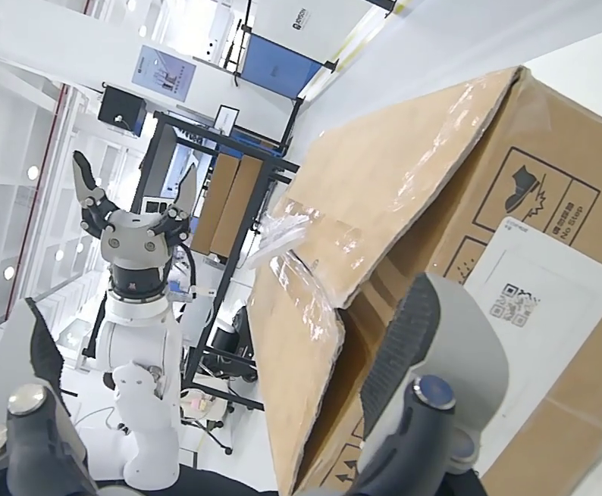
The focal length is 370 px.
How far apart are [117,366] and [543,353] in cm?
41.5

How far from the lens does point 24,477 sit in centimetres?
5.4

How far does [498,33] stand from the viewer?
1.430 m

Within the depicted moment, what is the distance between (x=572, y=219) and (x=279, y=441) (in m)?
0.198

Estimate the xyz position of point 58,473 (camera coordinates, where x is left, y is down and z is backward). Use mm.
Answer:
(42, 40, -55)

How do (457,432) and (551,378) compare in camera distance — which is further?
(551,378)

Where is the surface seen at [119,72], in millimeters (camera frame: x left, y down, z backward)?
(1805, -1750, -3430)

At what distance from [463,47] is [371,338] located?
178.9 centimetres

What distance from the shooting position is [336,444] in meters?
0.183

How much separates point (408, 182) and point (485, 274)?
56mm

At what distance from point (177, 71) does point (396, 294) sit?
4077 mm

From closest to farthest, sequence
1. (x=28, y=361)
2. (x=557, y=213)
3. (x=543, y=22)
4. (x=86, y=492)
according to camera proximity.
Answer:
(x=86, y=492)
(x=28, y=361)
(x=557, y=213)
(x=543, y=22)

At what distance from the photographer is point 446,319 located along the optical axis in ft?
0.270

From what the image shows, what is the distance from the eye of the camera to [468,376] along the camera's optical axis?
0.078 meters

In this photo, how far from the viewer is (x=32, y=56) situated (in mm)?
3143

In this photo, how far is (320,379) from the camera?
0.193 meters

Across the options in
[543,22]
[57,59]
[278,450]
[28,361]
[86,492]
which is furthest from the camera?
[57,59]

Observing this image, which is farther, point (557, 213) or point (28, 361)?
point (557, 213)

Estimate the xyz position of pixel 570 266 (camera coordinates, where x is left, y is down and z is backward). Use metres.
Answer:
(-0.118, 0.009, -0.176)

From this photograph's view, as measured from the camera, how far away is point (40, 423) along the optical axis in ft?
0.202

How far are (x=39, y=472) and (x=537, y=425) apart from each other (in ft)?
0.746

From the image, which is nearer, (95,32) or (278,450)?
(278,450)

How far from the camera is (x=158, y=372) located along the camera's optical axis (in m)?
0.420
